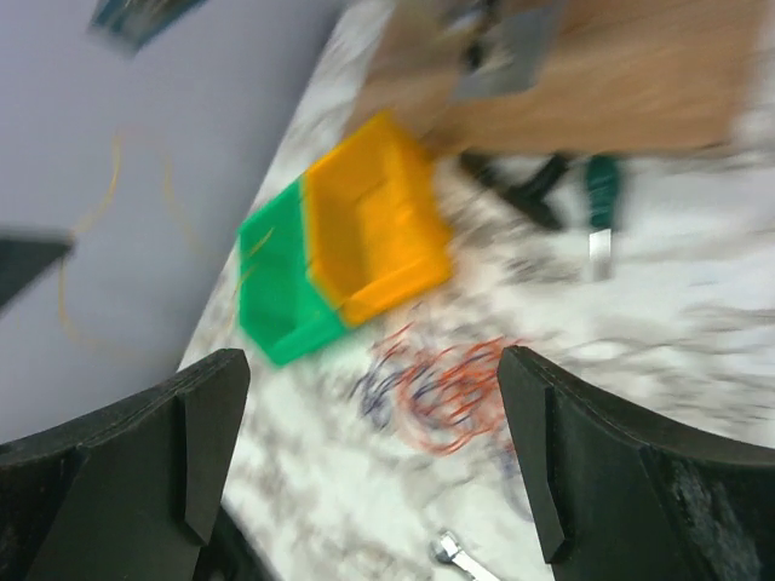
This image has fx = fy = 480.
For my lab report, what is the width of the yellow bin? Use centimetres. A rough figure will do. 14 centimeters
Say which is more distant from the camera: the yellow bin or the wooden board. the yellow bin
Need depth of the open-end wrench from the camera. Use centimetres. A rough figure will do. 37 centimeters
